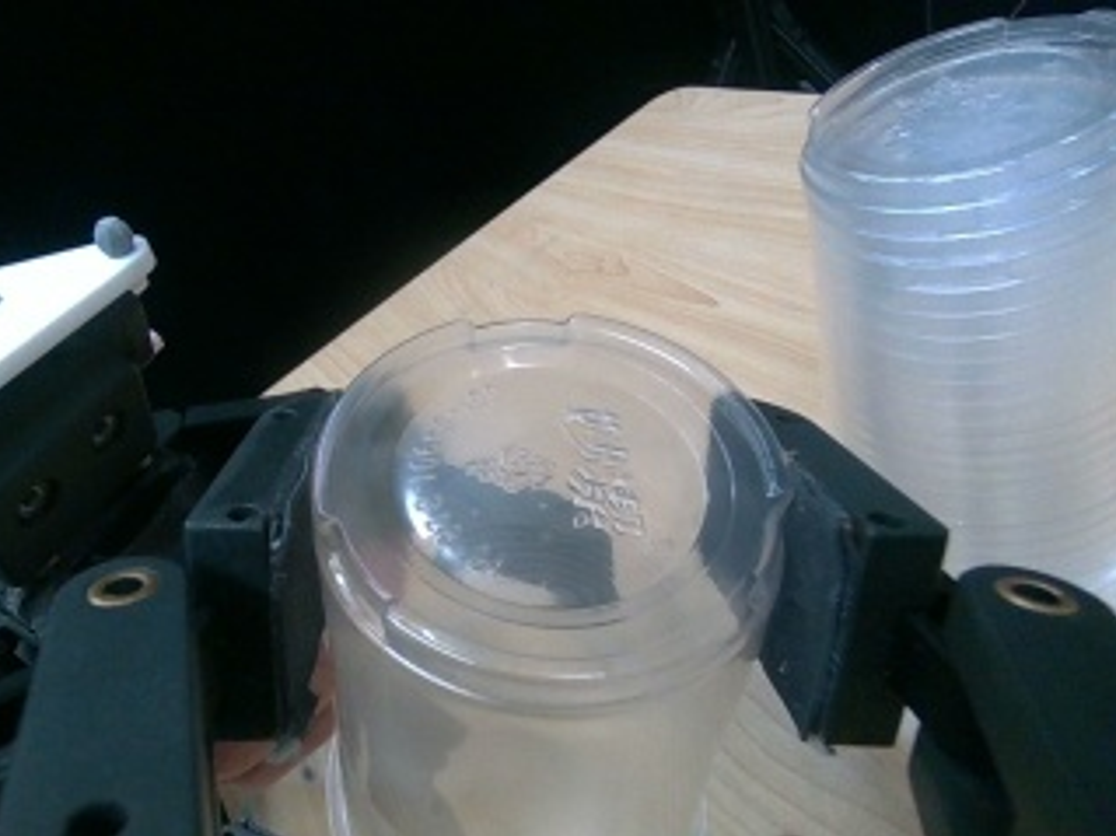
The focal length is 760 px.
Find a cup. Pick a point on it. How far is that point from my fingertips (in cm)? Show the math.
Where the fingertips would meet: at (510, 463), depth ≈ 11.2 cm
Cup: at (551, 473), depth ≈ 9.0 cm
Ahead = object depth - fingertip depth = 9.0 - 11.2 = -2.2 cm
Right of the fingertips ≈ 0.3 cm
Down from the fingertips ≈ 0.0 cm
Distance = √(ahead² + right² + down²) = √((-2.2)² + 0.3² + 0.0²) = 2.2 cm
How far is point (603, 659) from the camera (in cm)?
7.5
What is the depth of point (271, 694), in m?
0.078
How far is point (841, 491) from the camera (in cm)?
7.8
